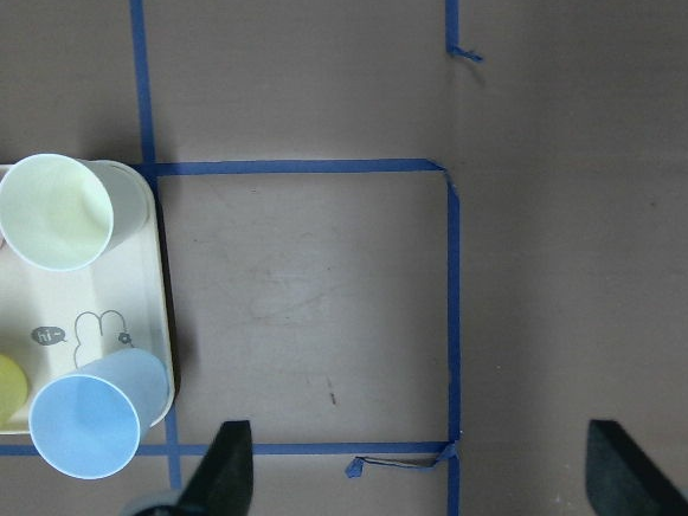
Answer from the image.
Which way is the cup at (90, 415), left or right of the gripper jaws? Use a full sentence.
Aligning the TCP with the cup at (90, 415) requires a shift to the left.
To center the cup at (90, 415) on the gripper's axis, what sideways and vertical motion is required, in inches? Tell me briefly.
Move the gripper 9.6 inches left and 4.6 inches down.
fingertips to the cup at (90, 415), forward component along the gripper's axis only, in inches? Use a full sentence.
Depth-wise, along the approach, the cup at (90, 415) lies in front of the fingers by 10.2 inches.
